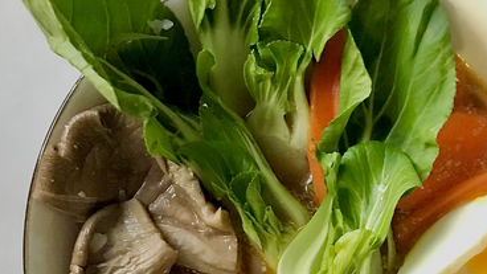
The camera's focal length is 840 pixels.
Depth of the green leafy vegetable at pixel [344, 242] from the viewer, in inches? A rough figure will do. 8
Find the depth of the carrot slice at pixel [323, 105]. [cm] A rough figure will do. 23
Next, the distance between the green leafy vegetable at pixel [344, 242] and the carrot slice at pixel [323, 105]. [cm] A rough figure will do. 4
